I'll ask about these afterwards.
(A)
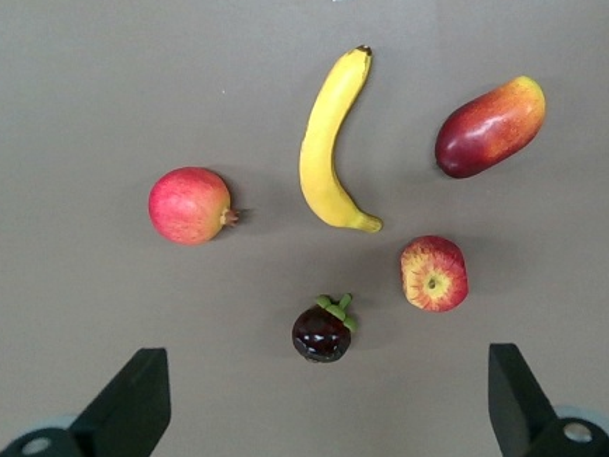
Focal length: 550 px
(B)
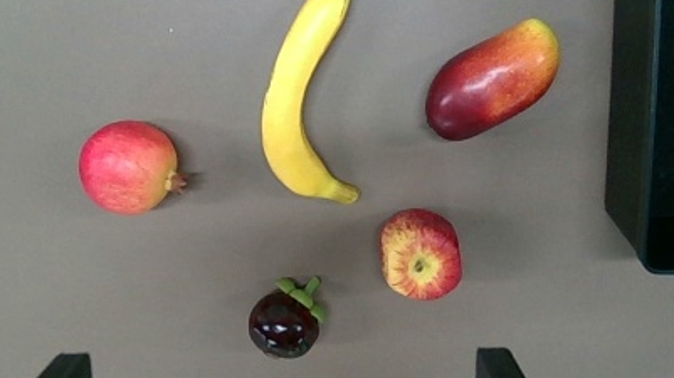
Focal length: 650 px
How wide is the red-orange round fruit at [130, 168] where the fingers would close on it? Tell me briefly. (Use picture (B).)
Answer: 0.079 m wide.
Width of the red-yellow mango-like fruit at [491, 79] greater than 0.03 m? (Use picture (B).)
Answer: Yes
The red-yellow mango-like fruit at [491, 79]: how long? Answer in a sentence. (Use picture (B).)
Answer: I'd say 0.113 m.
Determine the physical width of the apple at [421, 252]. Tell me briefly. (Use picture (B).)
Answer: Around 0.063 m across.
